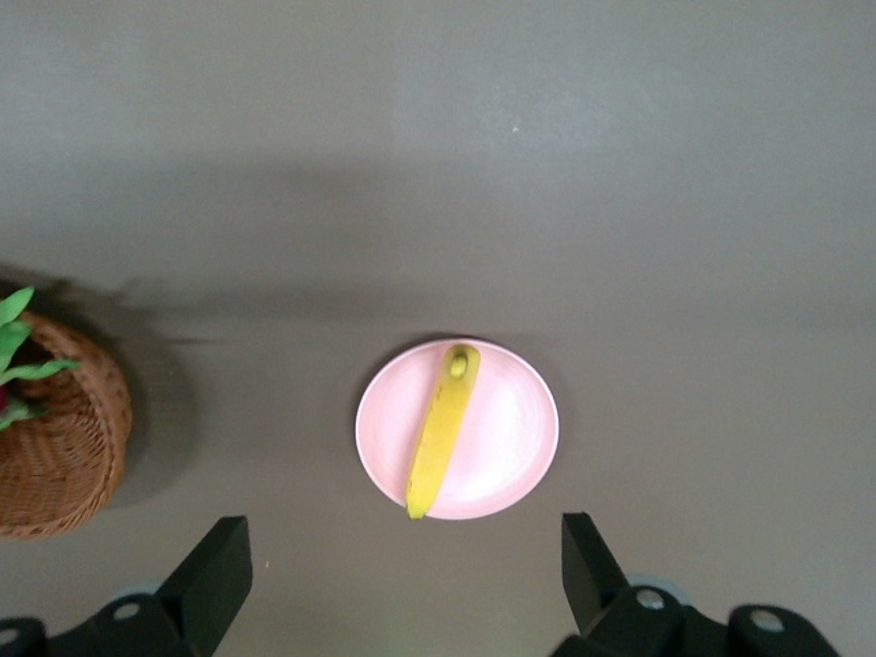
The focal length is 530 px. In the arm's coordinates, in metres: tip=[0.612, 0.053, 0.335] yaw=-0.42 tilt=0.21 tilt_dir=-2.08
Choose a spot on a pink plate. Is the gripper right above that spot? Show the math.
Pink plate: pixel (507, 444)
Where the gripper would land: (431, 276)
Error right in the picture ~ 0.074 m
Error up in the picture ~ -0.172 m
Picture right, in the arm's axes = (cos(yaw), sin(yaw)) = (cos(-0.42), sin(-0.42)) = (0.913, -0.408)
Picture up, in the arm's axes = (-sin(yaw), cos(yaw)) = (0.408, 0.913)
Move = error right * picture right + error up * picture up = 0.074 * (0.913, -0.408) + (-0.172) * (0.408, 0.913) = (-0.003, -0.187) m
Goal = tip + move = (0.612, 0.053) + (-0.003, -0.187) = (0.609, -0.134) m
Distance to move = sqrt((-0.003)**2 + (-0.187)**2) = 0.187 m
Lined up (within 0.02 m)? 0.187 >= 0.02, so no
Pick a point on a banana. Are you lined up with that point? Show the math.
Banana: pixel (460, 366)
Where the gripper would land: (431, 276)
Error right in the picture ~ 0.026 m
Error up in the picture ~ -0.077 m
Picture right, in the arm's axes = (cos(yaw), sin(yaw)) = (cos(-0.42), sin(-0.42)) = (0.913, -0.408)
Picture up, in the arm's axes = (-sin(yaw), cos(yaw)) = (0.408, 0.913)
Move = error right * picture right + error up * picture up = 0.026 * (0.913, -0.408) + (-0.077) * (0.408, 0.913) = (-0.008, -0.081) m
Goal = tip + move = (0.612, 0.053) + (-0.008, -0.081) = (0.604, -0.028) m
Distance to move = sqrt((-0.008)**2 + (-0.081)**2) = 0.081 m
Lined up (within 0.02 m)? 0.081 >= 0.02, so no
